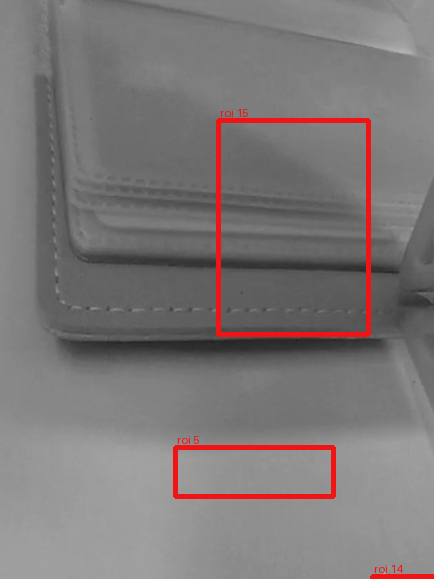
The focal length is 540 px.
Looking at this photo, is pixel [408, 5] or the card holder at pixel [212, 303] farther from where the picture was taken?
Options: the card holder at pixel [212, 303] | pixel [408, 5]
pixel [408, 5]

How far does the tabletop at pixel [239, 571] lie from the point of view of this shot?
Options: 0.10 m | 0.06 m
0.06 m

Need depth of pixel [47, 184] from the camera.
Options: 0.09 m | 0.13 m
0.09 m

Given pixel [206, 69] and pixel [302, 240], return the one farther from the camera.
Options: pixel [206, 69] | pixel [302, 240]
pixel [206, 69]

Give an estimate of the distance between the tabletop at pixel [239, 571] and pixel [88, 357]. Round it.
0.03 m

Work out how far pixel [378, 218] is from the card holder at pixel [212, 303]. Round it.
0.04 m

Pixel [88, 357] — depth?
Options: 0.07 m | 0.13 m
0.07 m

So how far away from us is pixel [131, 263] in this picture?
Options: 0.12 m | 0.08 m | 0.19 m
0.08 m

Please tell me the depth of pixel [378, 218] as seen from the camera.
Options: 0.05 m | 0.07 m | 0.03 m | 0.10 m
0.10 m

